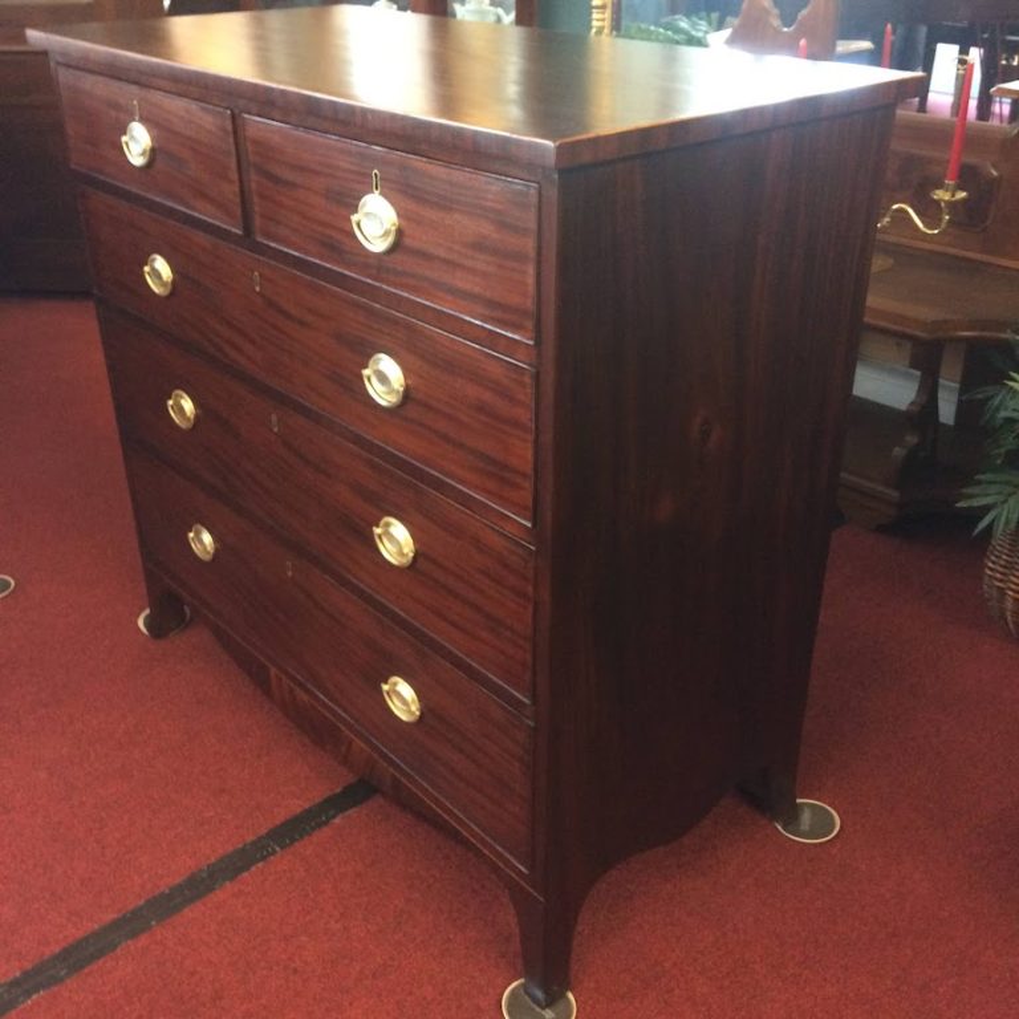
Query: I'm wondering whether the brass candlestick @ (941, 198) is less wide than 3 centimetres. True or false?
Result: false
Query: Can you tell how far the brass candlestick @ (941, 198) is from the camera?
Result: 298.6 centimetres
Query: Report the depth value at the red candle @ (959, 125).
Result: 291.4 centimetres
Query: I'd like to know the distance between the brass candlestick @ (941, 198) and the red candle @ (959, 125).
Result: 13.1 centimetres
